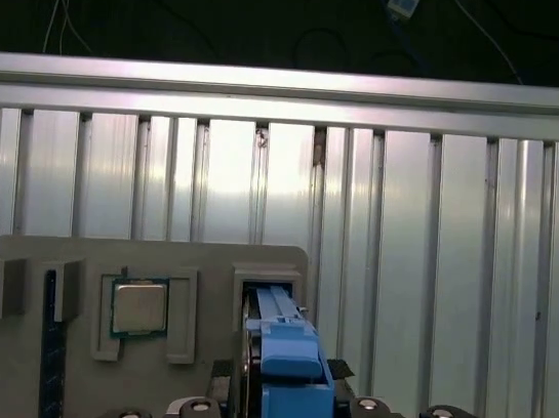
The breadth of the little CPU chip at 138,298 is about 0.03 meters.
